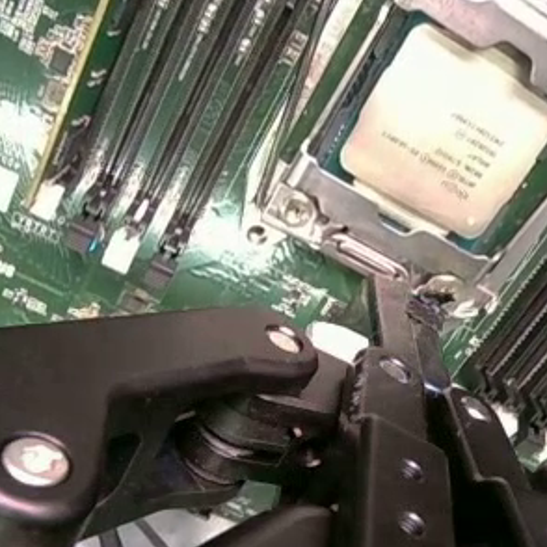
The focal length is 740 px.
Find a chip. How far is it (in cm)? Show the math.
Pixel: (447, 136)
Endpoints: (395, 216), (501, 52)
Apparent size = √((501 - 395)² + (216 - 52)²) = 195 px
Real size ≈ 4.5 cm
Depth = focal length × real size / apparent size = 740 × 4.5 / 195 = 17.1 cm
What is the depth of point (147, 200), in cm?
18.6
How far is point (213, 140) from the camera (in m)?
0.18
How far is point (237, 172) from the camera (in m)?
0.19
